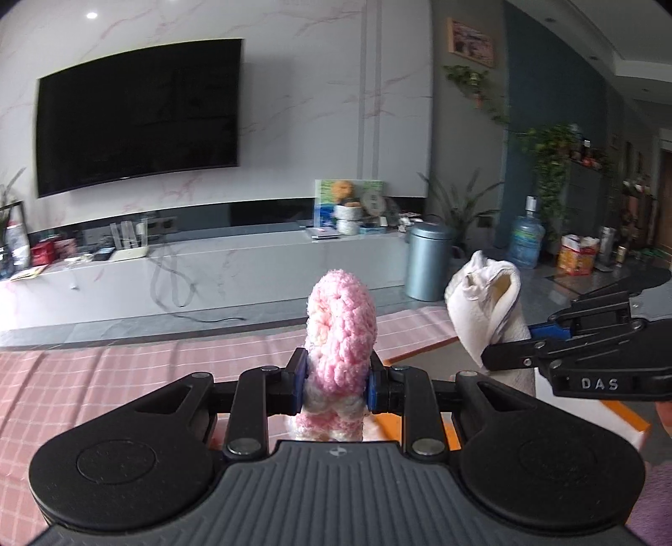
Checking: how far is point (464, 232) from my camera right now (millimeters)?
1924 mm
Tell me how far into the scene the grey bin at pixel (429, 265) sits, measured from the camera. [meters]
1.588 m
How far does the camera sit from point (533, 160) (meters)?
2.152 m
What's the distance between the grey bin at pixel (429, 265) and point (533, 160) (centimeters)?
161.2 cm
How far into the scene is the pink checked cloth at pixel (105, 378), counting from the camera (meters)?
0.408 m
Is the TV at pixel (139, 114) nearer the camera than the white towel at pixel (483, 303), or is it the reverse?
The white towel
